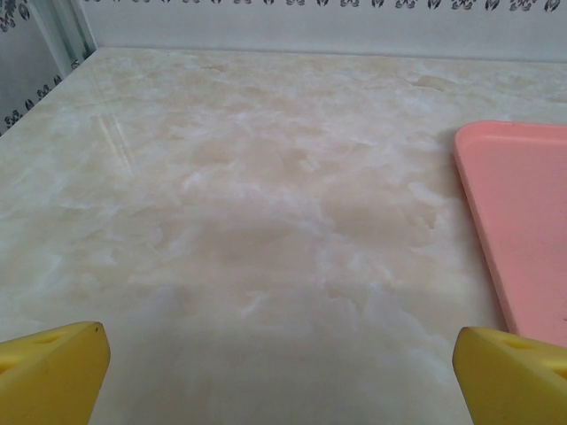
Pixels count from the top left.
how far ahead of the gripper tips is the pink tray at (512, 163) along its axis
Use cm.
16.8
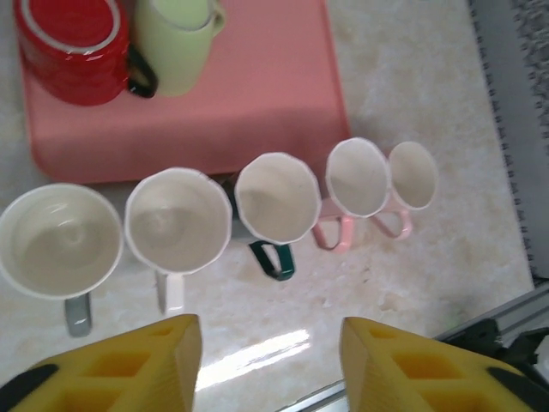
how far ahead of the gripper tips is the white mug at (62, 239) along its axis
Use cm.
20.0
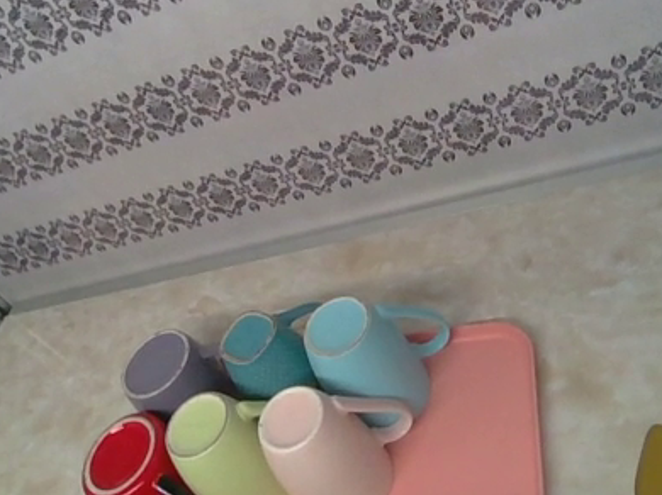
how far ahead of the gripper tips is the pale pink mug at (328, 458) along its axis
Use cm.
27.8
